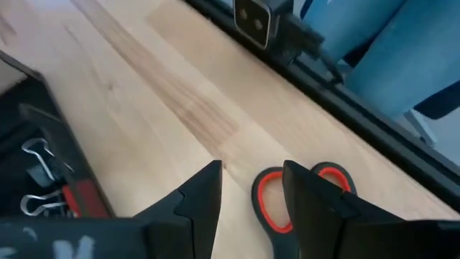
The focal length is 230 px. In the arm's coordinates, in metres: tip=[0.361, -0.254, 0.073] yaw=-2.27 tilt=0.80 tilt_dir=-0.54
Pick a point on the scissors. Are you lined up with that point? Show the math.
Scissors: pixel (280, 234)
Going straight down, the gripper lands at: (260, 196)
Error right in the picture ≈ 0.013 m
Error up in the picture ≈ -0.025 m
Picture right, in the arm's axes = (cos(yaw), sin(yaw)) = (cos(-2.27), sin(-2.27)) = (-0.644, -0.765)
Picture up, in the arm's axes = (-sin(yaw), cos(yaw)) = (0.765, -0.644)
Move = error right · picture right + error up · picture up = 0.013 · (-0.644, -0.765) + (-0.025) · (0.765, -0.644) = (-0.027, 0.006) m
Target = tip + move = (0.361, -0.254) + (-0.027, 0.006) = (0.334, -0.248) m
Distance to move = √((-0.027)² + 0.006²) = 0.028 m
Lined up (within 0.02 m)? 0.028 ≥ 0.02, so no
